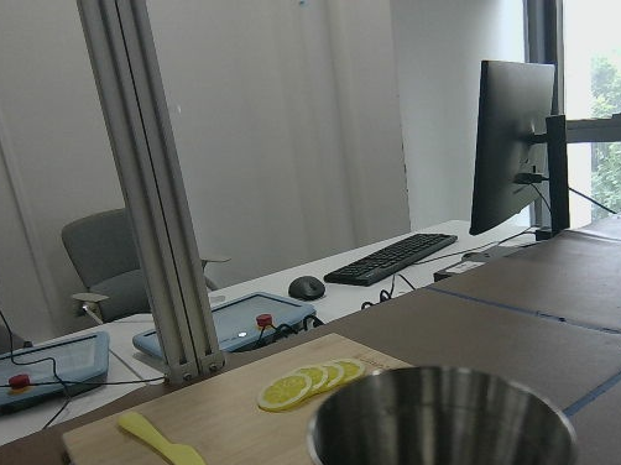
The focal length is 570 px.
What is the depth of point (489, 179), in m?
1.11
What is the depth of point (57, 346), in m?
1.08
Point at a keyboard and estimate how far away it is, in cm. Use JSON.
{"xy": [368, 271], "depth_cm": 140.5}
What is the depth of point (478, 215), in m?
1.10
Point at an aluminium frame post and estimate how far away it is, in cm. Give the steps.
Position in the image: (116, 27)
Edges: (122, 193), (181, 179)
Size in pixels = sqrt((181 - 122)^2 + (193 - 179)^2) = 61 px
Real size ≈ 6.4 cm
Distance from the camera = focal length * real size / size in pixels = 570 * 6.4 / 61 = 59.8 cm
